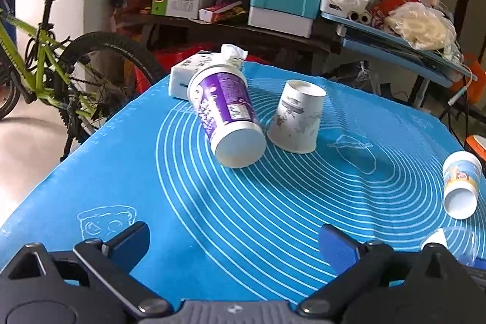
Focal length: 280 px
> How far is the bicycle located at (32,66) located from the white paper cup located at (297,118)? (Unit: cm) Round it. Digits only.
93
> Could you check which is nearer to the camera, the purple cup located at (225,118) or the tissue pack?
purple cup
> how long the white paper cup located at (297,118) is? (Unit: cm) Round it. Digits only.
9
> How far apart, point to point, are the tissue pack located at (181,77) and the purple cup located at (225,118)? (Unit: cm) Round it. Digits only.
16
> What's the actual width across the white paper cup located at (297,118)? (Unit: cm) Round it. Digits only.
5
> what is distance of the bicycle to the camera
(Unit: cm) Round it. Digits only.
73
